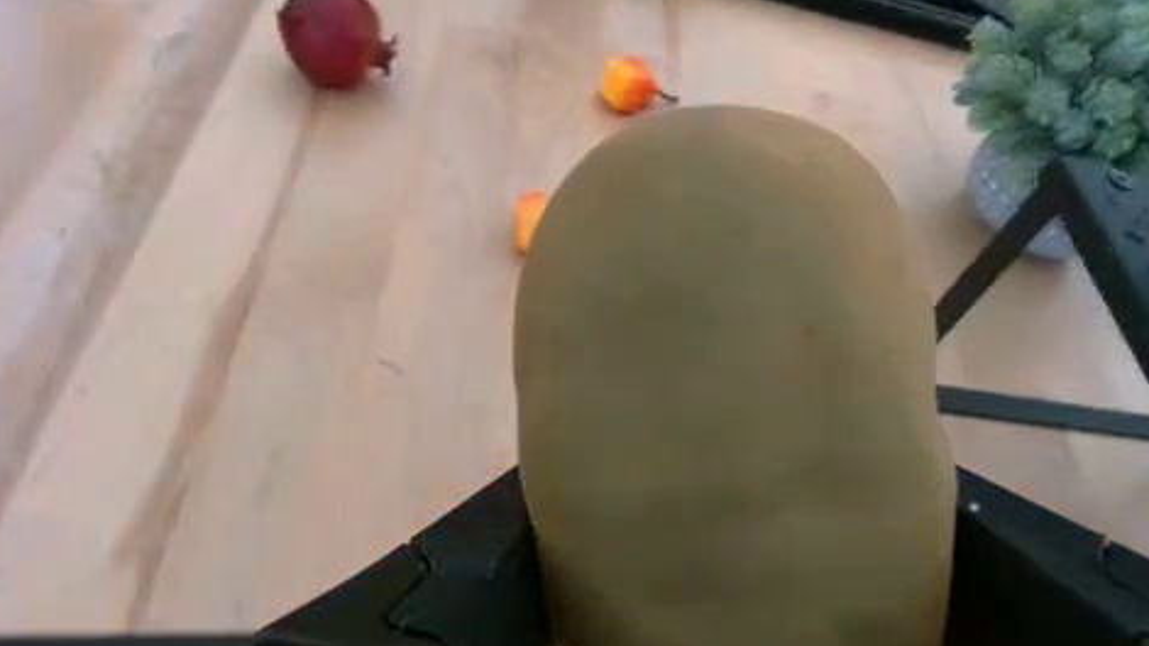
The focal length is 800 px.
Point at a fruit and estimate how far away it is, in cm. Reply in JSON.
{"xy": [732, 453], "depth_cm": 7.5}
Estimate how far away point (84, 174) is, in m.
0.327
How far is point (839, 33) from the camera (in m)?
0.605
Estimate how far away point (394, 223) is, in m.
0.357
